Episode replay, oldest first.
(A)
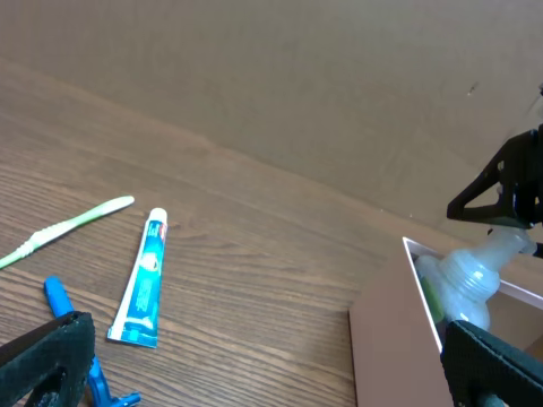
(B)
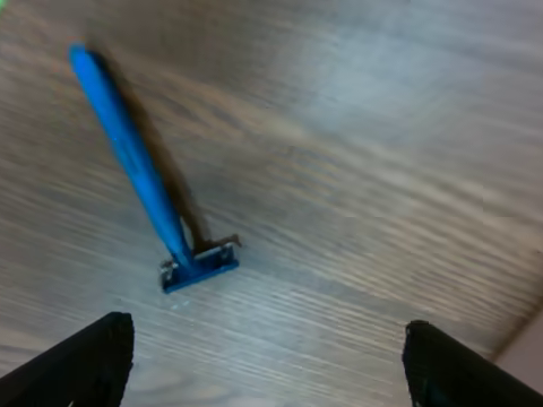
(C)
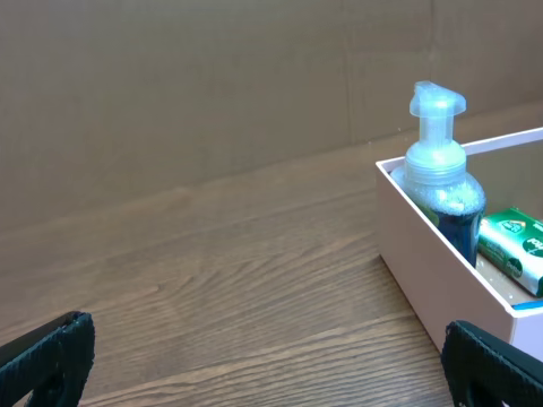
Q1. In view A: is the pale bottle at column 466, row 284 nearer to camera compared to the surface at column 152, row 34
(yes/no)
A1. yes

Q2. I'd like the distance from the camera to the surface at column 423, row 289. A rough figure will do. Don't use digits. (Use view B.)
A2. nineteen centimetres

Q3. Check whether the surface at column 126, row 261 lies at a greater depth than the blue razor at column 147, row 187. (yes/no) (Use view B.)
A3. yes

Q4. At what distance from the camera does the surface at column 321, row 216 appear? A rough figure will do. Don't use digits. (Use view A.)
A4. fifty-four centimetres

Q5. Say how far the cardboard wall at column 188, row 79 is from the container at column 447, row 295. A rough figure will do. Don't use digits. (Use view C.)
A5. forty-five centimetres

